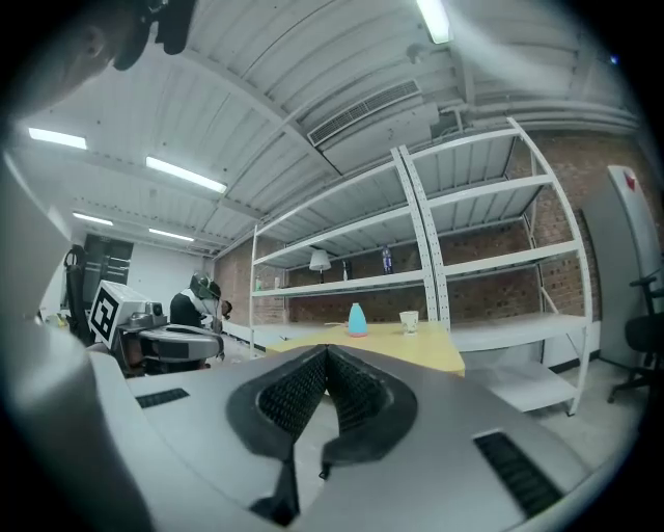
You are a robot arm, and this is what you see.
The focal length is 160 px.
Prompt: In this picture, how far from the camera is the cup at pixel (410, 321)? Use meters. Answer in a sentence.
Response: The cup at pixel (410, 321) lies at roughly 0.54 m from the camera.

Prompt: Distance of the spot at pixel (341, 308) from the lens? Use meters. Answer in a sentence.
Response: The depth at the spot at pixel (341, 308) is 1.82 m.

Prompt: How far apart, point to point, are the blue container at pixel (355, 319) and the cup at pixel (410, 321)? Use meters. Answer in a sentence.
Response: As the crow flies, the blue container at pixel (355, 319) to the cup at pixel (410, 321) is 0.22 m.

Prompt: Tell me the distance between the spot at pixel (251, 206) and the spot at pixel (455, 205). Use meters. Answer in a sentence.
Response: A string stretched from the spot at pixel (251, 206) to the spot at pixel (455, 205) would measure 3.38 m.

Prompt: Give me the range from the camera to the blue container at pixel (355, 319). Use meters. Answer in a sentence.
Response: The camera sees the blue container at pixel (355, 319) at a depth of 0.63 m.

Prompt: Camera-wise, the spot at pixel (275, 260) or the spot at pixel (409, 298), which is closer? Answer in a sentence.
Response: Of the spot at pixel (275, 260) and the spot at pixel (409, 298), the lower depth value goes to the spot at pixel (409, 298).

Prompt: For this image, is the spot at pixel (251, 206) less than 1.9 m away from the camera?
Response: no

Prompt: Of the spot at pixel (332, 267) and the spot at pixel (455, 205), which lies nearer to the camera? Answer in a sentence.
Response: The nearer to the camera, of the spot at pixel (332, 267) and the spot at pixel (455, 205), is the spot at pixel (455, 205).

